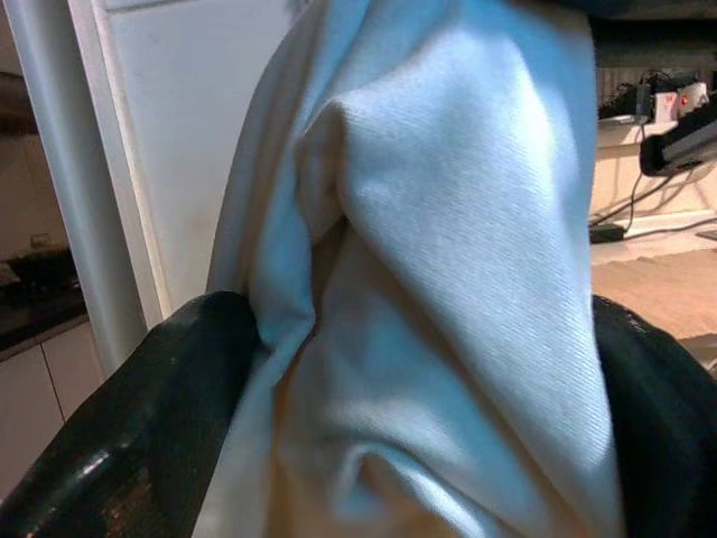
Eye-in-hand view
* **depth to the spot at pixel (245, 226):** 3.7 in.
* **the spot at pixel (366, 164) distance from lens:** 2.5 in.
* **cloth (x, y):** (448, 280)
